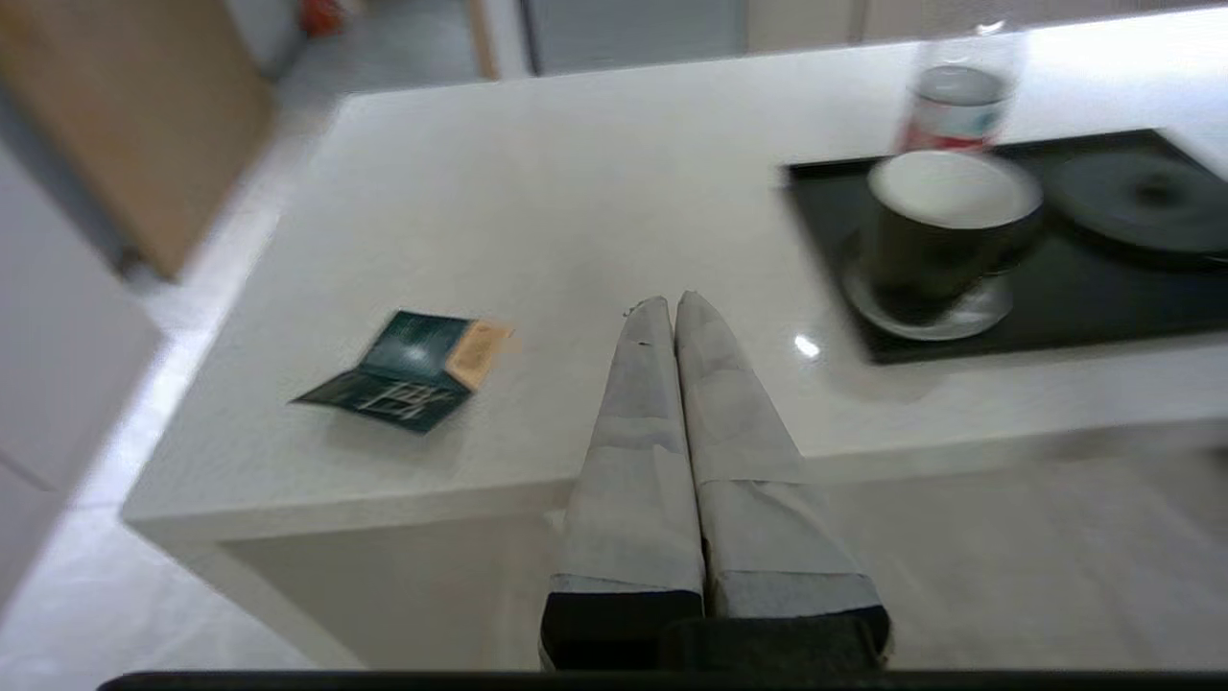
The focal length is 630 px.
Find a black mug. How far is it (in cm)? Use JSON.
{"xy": [948, 233], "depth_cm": 37.0}
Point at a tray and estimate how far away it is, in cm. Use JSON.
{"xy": [1094, 298], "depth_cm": 46.0}
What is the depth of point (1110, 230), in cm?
48.4
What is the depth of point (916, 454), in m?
0.39
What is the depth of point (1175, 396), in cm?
40.0
